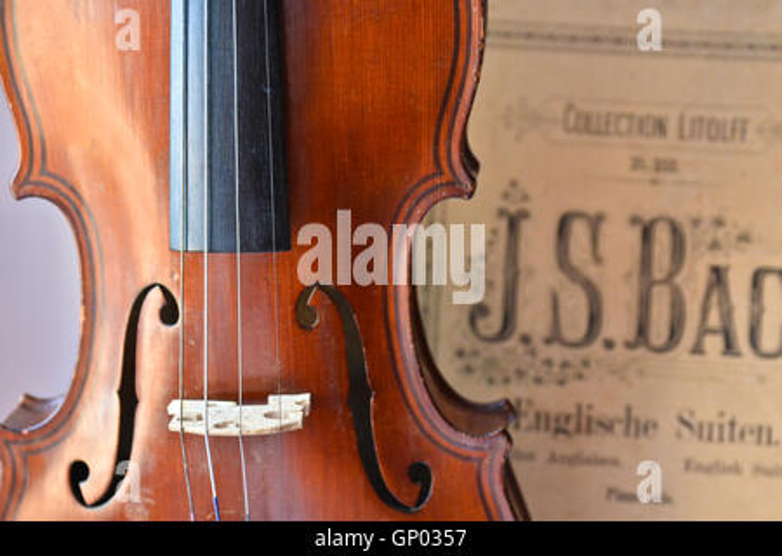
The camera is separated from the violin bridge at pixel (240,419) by 14.7 in.
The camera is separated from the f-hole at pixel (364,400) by 15.2 in.
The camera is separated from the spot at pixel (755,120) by 18.5 in.
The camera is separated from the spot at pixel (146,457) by 15.1 in.
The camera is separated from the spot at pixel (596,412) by 19.5 in.
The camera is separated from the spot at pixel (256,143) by 14.6 in.
